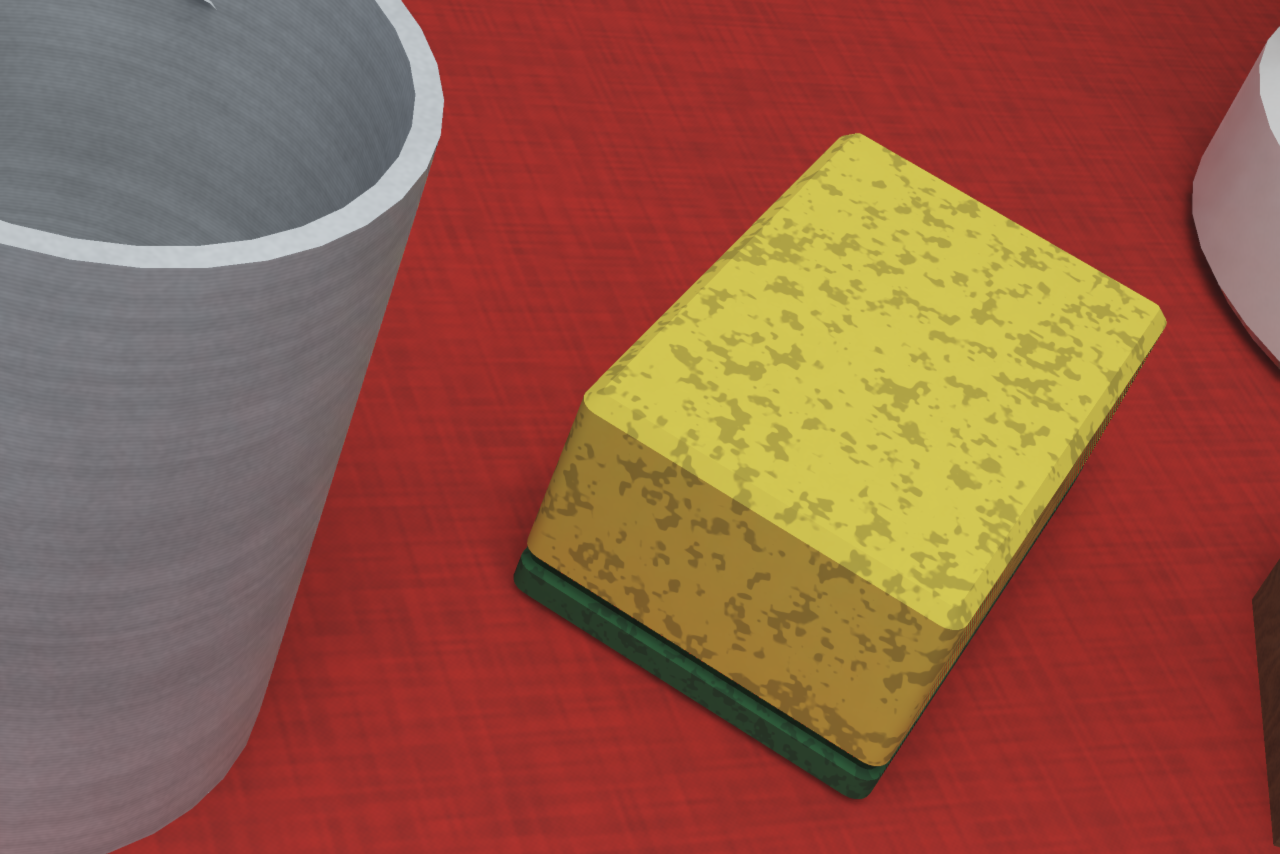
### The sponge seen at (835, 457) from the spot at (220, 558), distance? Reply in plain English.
The distance separating the sponge seen at (835, 457) and the spot at (220, 558) is roughly 9.2 centimetres.

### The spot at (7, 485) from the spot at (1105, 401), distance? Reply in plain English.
The distance separating the spot at (7, 485) and the spot at (1105, 401) is roughly 16.6 centimetres.

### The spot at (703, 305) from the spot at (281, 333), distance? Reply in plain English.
The distance separating the spot at (703, 305) and the spot at (281, 333) is roughly 10.5 centimetres.

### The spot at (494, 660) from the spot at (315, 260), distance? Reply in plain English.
The distance separating the spot at (494, 660) and the spot at (315, 260) is roughly 10.5 centimetres.

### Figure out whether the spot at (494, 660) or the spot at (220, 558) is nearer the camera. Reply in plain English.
Of the spot at (220, 558) and the spot at (494, 660), the shallower in depth is the spot at (220, 558).

